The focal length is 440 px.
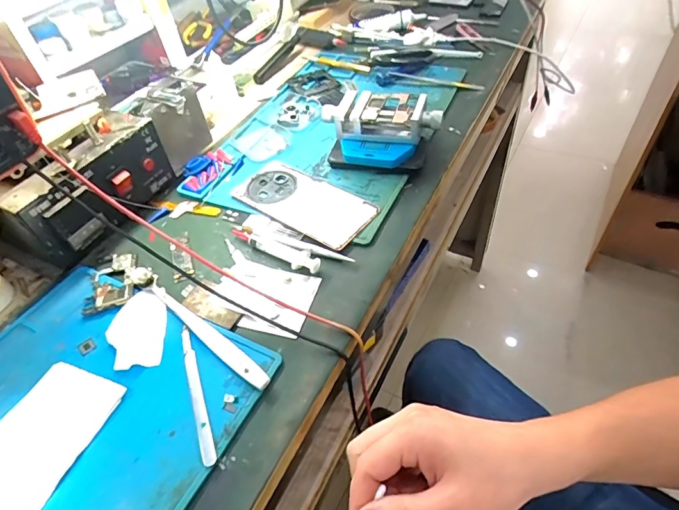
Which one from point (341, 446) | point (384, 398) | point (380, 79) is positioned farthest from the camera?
point (384, 398)

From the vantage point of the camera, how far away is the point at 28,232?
40.0 cm

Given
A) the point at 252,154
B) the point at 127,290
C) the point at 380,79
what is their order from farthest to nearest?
the point at 380,79, the point at 252,154, the point at 127,290

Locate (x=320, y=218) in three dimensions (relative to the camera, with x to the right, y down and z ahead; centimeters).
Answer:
(-2.0, -3.8, 45.4)

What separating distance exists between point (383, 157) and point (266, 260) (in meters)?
0.17

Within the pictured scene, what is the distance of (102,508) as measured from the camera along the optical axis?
288 millimetres

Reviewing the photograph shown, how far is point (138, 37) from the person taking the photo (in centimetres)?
68.3

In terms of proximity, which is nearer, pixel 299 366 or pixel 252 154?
pixel 299 366

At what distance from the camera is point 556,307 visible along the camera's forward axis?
51.21 inches

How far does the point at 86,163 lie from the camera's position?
1.398 feet

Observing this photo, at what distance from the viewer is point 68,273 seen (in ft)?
1.45

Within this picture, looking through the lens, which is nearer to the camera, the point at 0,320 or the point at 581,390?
the point at 0,320

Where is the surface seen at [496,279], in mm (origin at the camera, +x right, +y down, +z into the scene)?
(485, 76, 1348)

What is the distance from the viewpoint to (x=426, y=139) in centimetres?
52.6

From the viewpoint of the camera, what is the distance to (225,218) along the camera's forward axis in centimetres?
47.8

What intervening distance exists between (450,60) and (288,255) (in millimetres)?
447

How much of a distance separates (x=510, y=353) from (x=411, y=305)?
2.855 feet

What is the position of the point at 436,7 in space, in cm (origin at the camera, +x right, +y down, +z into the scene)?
(19.2, -49.0, 86.4)

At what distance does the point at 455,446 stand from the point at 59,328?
34.9cm

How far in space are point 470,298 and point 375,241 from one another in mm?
979

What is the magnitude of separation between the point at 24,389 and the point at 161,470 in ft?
0.49

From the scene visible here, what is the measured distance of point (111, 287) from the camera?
0.42 m

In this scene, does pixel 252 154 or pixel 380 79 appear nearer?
pixel 252 154
